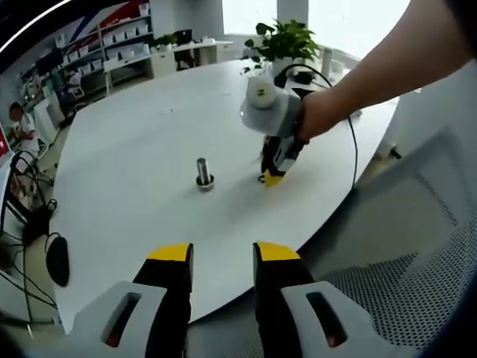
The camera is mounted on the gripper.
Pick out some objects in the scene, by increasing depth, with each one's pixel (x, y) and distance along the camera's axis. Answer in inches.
silver metal cylinder: [204, 174]; 12.9 in
white desk: [146, 167]; 16.1 in
green potted plant: [282, 44]; 29.4 in
silver metal cylinder: [327, 58]; 34.0 in
green potted plant: [165, 41]; 101.8 in
black monitor: [184, 37]; 116.4 in

